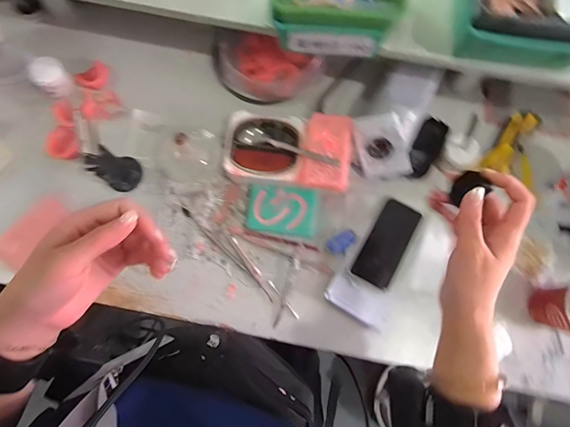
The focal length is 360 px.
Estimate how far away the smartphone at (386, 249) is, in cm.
58.4
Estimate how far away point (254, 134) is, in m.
0.559
